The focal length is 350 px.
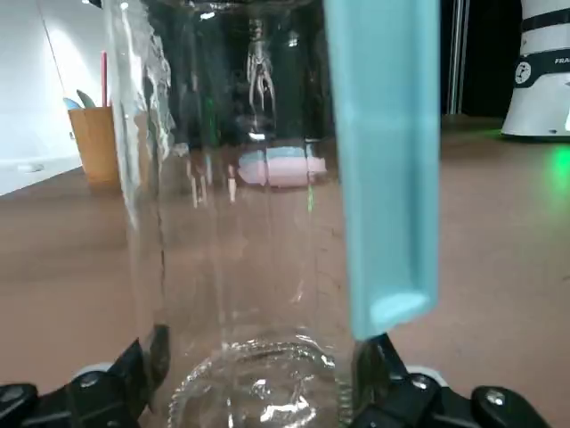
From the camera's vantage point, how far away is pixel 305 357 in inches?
6.35

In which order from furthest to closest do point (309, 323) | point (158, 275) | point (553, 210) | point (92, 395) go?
point (553, 210) > point (158, 275) > point (309, 323) > point (92, 395)

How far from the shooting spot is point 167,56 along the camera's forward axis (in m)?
0.17

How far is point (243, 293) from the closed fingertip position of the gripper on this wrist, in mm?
44

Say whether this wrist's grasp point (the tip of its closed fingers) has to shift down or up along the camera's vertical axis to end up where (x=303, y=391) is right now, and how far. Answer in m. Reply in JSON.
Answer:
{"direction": "down", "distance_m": 0.022}

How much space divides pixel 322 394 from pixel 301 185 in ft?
0.38

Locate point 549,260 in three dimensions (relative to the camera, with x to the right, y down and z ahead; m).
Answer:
(0.176, 0.028, 0.229)

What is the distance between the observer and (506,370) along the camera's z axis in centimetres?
14.7

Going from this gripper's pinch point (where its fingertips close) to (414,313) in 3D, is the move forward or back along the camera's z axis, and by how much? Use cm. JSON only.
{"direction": "back", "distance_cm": 4.9}

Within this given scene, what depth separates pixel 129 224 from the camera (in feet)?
0.92

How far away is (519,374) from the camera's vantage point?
14.5cm

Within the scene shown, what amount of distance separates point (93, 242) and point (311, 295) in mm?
252

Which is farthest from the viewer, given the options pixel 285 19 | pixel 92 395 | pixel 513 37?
pixel 513 37

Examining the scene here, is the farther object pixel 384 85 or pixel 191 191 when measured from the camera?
pixel 191 191

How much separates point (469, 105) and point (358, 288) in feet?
4.39

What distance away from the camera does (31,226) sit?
41.3 cm

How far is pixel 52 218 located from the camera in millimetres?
435

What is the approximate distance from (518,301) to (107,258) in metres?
0.31

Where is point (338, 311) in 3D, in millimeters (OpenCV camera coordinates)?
(29, 52, 193)

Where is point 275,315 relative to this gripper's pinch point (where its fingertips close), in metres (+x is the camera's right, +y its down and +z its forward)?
(0.002, 0.003, 0.036)

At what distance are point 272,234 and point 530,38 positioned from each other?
666mm

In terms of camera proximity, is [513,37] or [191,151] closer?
[191,151]

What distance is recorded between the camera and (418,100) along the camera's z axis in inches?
3.82

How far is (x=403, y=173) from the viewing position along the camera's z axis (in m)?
0.10

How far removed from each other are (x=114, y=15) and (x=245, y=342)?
0.536 ft

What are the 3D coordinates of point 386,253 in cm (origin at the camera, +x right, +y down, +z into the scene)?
(2.9, 1.0, 10.1)

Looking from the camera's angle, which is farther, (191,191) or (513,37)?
(513,37)
